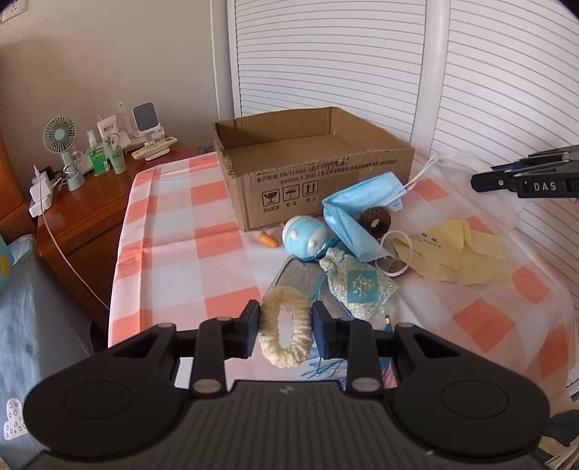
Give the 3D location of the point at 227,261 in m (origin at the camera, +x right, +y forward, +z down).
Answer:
(-0.065, 0.293, 0.020)

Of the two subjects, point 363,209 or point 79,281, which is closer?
point 363,209

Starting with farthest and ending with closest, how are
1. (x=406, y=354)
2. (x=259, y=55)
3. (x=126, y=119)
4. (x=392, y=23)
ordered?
(x=259, y=55) → (x=126, y=119) → (x=392, y=23) → (x=406, y=354)

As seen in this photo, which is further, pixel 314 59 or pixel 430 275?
pixel 314 59

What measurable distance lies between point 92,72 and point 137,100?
8.24 inches

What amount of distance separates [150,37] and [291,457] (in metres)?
1.056

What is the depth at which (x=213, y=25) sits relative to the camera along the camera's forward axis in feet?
2.427

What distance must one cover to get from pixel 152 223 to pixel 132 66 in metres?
0.728

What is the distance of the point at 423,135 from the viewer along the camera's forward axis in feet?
1.642

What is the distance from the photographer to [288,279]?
254mm

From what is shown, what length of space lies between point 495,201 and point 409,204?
166 mm

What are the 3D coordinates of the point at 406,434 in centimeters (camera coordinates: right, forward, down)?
(2.5, 4.2, 4.0)

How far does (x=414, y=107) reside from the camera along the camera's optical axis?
513 mm

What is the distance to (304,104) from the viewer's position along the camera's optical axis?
2.463 ft

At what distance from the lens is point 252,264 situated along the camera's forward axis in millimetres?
290

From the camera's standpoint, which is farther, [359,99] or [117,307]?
[359,99]

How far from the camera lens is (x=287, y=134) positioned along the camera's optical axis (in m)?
0.511

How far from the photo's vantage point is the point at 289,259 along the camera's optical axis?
10.70 inches

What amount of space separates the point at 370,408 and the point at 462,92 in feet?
1.879

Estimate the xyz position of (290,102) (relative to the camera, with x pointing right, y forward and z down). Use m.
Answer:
(0.011, 0.788, -0.451)

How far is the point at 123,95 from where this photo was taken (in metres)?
0.689

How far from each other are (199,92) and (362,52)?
647mm

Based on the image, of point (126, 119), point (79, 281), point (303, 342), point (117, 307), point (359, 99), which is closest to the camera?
point (303, 342)
